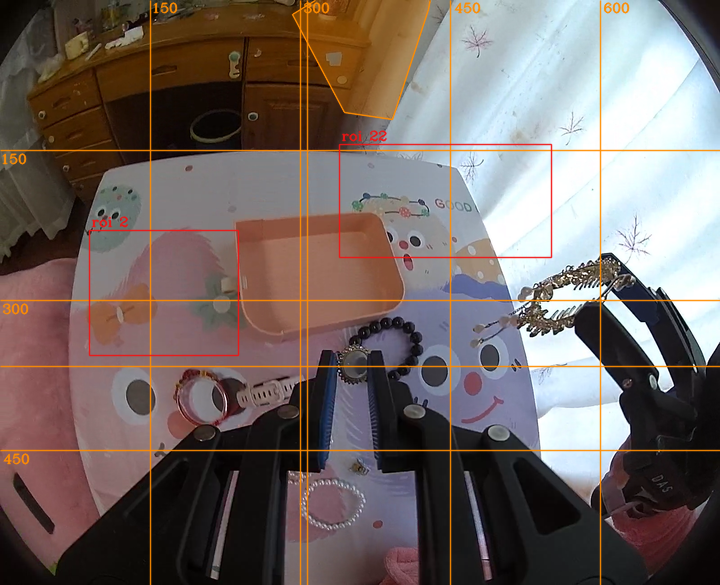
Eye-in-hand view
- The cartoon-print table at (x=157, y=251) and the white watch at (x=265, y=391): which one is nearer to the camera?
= white watch
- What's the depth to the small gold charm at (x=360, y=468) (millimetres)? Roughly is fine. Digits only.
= 262
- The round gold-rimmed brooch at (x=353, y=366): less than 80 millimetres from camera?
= No
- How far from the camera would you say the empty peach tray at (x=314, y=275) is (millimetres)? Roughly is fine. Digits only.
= 333
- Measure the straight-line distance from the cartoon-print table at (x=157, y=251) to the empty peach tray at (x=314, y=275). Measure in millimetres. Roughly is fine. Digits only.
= 209
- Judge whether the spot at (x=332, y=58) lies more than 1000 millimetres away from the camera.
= No
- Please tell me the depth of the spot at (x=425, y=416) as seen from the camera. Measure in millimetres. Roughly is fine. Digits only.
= 74
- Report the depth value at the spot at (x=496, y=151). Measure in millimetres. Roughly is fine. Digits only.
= 390
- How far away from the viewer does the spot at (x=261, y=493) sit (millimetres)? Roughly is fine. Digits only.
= 45
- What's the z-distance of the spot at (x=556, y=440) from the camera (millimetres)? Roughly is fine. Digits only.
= 315
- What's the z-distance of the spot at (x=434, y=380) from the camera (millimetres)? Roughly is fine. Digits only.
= 326
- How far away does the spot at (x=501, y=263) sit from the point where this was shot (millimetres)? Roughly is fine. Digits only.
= 436
